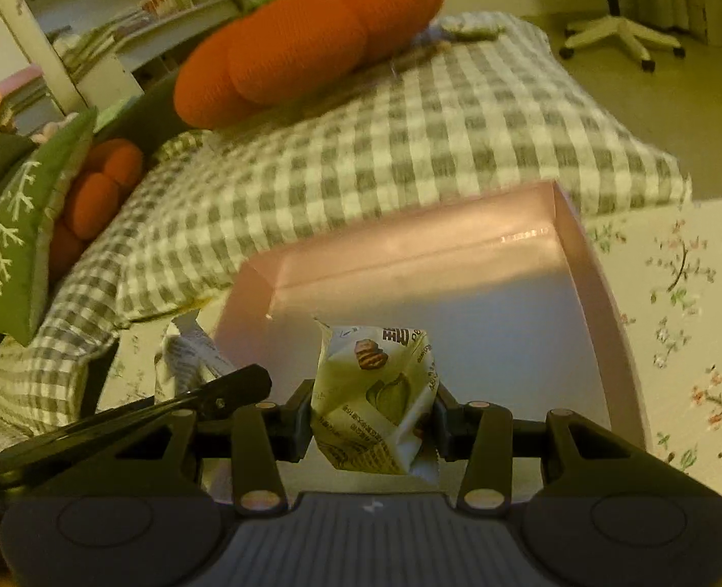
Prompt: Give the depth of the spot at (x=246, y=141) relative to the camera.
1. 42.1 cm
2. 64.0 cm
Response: 1. 42.1 cm

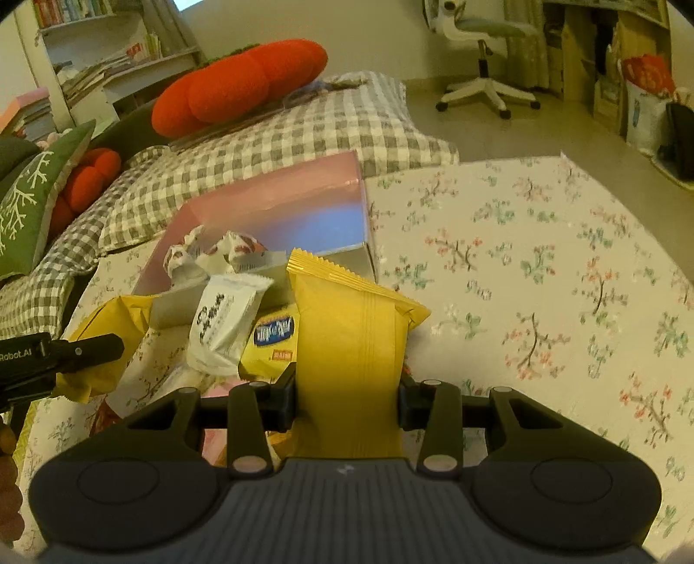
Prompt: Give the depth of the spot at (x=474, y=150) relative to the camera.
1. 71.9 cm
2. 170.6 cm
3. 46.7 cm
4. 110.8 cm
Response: 4. 110.8 cm

